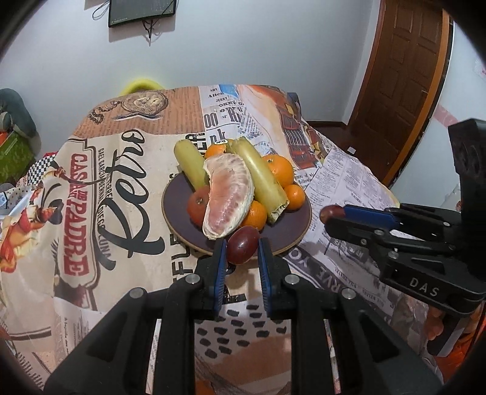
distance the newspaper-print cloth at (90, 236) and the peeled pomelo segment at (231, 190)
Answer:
Estimated: 195 millimetres.
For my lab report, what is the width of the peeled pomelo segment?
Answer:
42 millimetres, roughly.
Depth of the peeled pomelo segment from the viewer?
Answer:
Somewhere near 179 millimetres.
